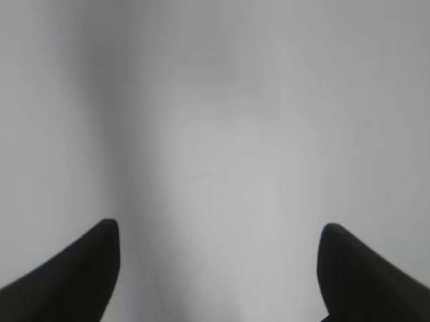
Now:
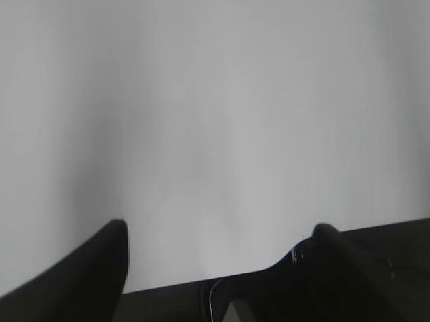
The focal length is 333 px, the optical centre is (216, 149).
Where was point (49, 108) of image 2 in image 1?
[74, 181]
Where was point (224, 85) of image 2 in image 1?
[268, 143]
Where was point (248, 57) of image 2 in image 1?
[298, 107]
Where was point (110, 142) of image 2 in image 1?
[144, 214]
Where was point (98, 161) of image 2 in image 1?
[132, 234]
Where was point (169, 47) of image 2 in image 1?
[204, 100]
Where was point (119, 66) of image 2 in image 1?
[147, 127]
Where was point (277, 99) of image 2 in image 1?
[329, 158]
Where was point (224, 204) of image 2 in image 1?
[264, 272]
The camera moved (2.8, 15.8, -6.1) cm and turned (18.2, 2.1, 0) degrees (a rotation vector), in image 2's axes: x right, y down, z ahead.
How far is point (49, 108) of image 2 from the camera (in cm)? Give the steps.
Match in image 1: (74, 181)
Lens distortion: small
Without the rotation = (74, 181) rotated by (-18.2, -2.1, 0) degrees = (46, 297)
Parallax in y = 297 - 108 = 189 px
Pixels from centre = 297 - 149 = 148 px
Depth = (focal length * move down - pixels from centre * move ahead) / parallax = (333 * 15.8 - 148 * (-6.1)) / 189 = (5261.4 - (-902.8)) / 189 = 6164.2 / 189 = 32.6 cm
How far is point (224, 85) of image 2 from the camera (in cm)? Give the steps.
Match in image 1: (268, 143)
Lens distortion: small
Without the rotation = (268, 143) rotated by (-18.2, -2.1, 0) degrees = (258, 252)
Parallax in y = 252 - 85 = 167 px
Pixels from centre = 252 - 149 = 103 px
Depth = (focal length * move down - pixels from centre * move ahead) / parallax = (333 * 15.8 - 103 * (-6.1)) / 167 = (5261.4 - (-628.3)) / 167 = 5889.7 / 167 = 35.3 cm
